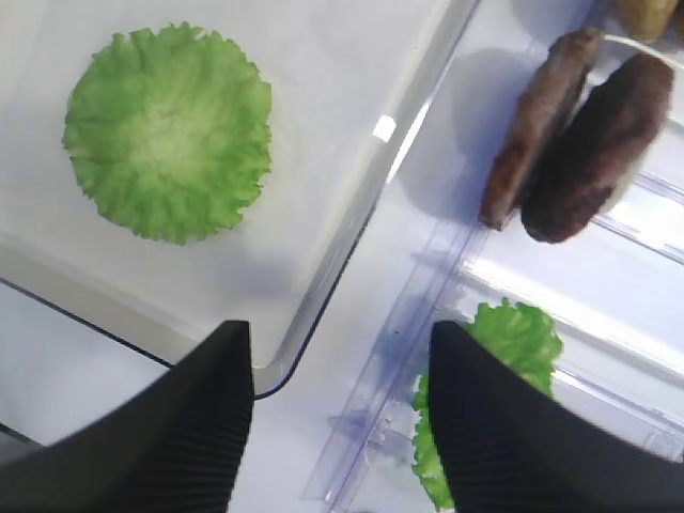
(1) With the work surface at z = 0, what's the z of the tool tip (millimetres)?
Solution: 180
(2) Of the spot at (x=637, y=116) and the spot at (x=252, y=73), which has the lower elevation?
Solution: spot at (x=252, y=73)
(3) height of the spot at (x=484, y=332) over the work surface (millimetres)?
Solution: 61
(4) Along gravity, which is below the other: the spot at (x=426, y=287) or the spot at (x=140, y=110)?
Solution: spot at (x=426, y=287)
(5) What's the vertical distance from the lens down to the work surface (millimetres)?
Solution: 300
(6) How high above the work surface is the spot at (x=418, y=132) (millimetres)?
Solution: 0
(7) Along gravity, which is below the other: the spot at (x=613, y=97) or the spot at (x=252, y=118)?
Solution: spot at (x=252, y=118)
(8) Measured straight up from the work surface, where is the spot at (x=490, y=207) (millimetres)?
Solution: 69
